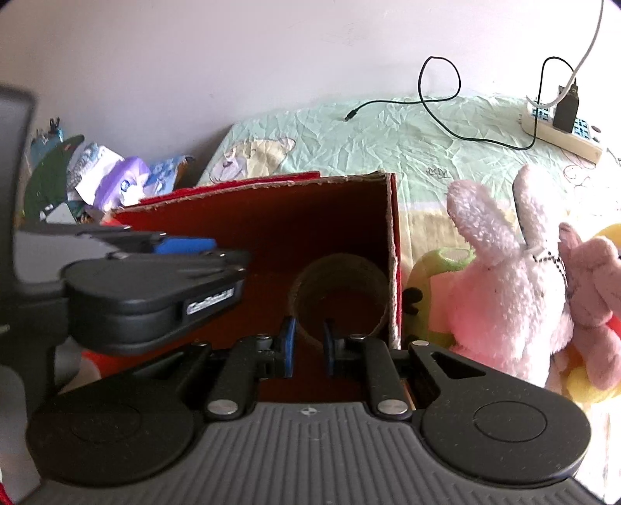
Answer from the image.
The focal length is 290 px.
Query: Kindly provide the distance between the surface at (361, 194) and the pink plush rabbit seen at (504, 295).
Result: Roughly 0.113 m
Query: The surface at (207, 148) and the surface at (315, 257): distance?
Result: Roughly 0.529 m
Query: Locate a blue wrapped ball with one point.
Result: Not in frame
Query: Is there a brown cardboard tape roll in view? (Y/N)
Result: Y
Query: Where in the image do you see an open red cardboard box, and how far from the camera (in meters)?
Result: (271, 217), 0.226 m
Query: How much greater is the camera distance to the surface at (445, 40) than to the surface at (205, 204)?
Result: Roughly 0.129 m
